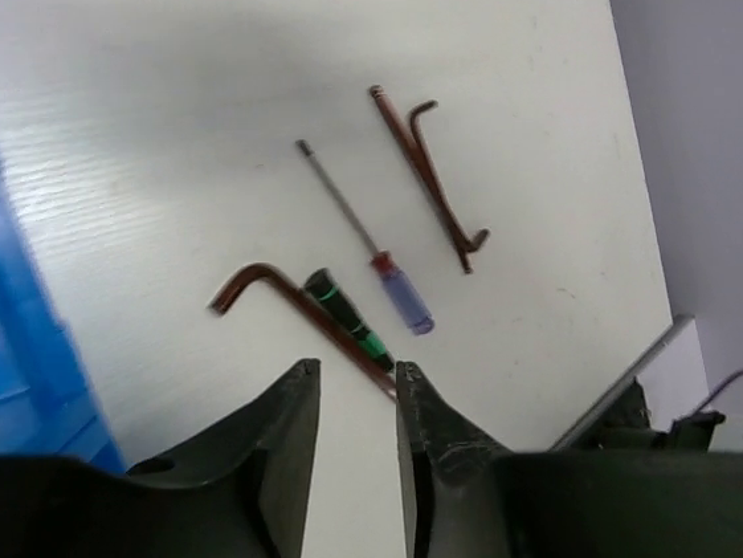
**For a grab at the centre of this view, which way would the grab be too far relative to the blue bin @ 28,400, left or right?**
Right

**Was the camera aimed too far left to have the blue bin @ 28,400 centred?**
No

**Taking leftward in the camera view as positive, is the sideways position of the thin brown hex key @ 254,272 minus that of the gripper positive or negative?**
Positive

